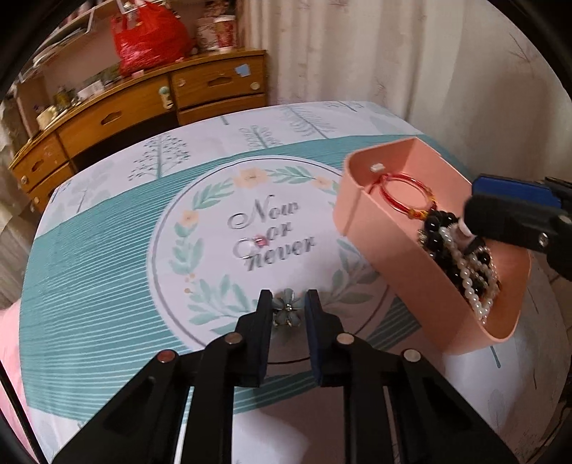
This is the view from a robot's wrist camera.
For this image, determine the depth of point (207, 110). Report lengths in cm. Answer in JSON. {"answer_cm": 66.3}
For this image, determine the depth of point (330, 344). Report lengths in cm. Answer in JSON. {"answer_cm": 7.9}
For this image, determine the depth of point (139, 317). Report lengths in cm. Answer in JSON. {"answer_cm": 12.3}
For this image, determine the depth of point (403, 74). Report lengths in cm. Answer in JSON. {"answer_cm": 27.8}
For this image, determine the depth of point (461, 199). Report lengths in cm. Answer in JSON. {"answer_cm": 16.4}
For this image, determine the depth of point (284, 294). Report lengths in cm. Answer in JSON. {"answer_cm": 13.5}
